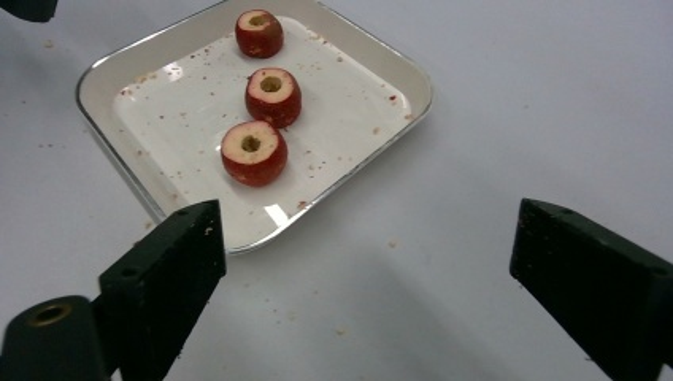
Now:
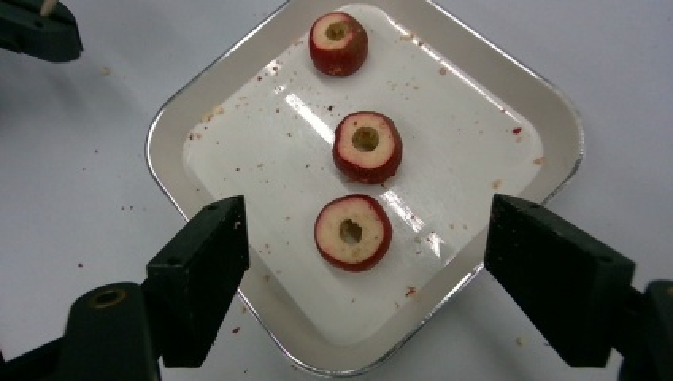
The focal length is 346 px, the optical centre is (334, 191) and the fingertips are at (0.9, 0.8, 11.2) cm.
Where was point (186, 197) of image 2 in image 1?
[110, 135]
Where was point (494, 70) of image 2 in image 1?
[375, 57]
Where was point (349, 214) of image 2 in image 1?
[251, 131]
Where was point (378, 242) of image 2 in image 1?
[273, 149]
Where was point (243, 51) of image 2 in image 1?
[180, 31]
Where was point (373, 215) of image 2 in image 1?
[271, 131]
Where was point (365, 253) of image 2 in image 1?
[261, 156]
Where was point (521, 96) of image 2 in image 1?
[394, 74]
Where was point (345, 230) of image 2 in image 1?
[247, 145]
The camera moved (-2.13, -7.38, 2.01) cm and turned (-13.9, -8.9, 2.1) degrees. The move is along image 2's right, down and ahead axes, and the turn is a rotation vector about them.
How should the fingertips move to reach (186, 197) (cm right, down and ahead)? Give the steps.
Match in image 1: (110, 135)
Lens distortion: small
Corrected for the turn = (110, 135) rotated by (13.9, 8.9, -2.1) degrees = (165, 60)
Disparity in y = 60 - 197 = -137 px
Pixels from centre = 60 - 191 = -131 px
Depth = (focal length * move down - pixels from centre * move ahead) / disparity = (346 * (-7.38) - (-131) * 2.01) / (-137) = (-2553.48 - (-263.31)) / (-137) = -2290.17 / (-137) = 16.7 cm
Right of the camera = (x - centre x) * depth / focal length = (186 - 334) * 16.7 / 346 = -7.1 cm
Down from the camera = (y - centre y) * depth / focal length = (197 - 191) * 16.7 / 346 = 0.3 cm
From the fingertips = (right, down, depth) - fingertips = (-7.1, 0.3, 16.7) - (0.9, 0.8, 11.2) = (-8.0, -0.5, 5.5) cm
Between the fingers? no
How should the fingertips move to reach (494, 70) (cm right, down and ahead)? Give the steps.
Match in image 1: (375, 57)
Lens distortion: small
Corrected for the turn = (375, 57) rotated by (13.9, 8.9, -2.1) degrees = (434, -62)
Disparity in y = -62 - 70 = -132 px
Pixels from centre = -62 - 191 = -253 px
Depth = (focal length * move down - pixels from centre * move ahead) / disparity = (346 * (-7.38) - (-253) * 2.01) / (-132) = (-2553.48 - (-508.53)) / (-132) = -2044.95 / (-132) = 15.5 cm
Right of the camera = (x - centre x) * depth / focal length = (494 - 334) * 15.5 / 346 = 7.2 cm
Down from the camera = (y - centre y) * depth / focal length = (70 - 191) * 15.5 / 346 = -5.4 cm
From the fingertips = (right, down, depth) - fingertips = (7.2, -5.4, 15.5) - (0.9, 0.8, 11.2) = (6.3, -6.2, 4.3) cm
Between the fingers? no
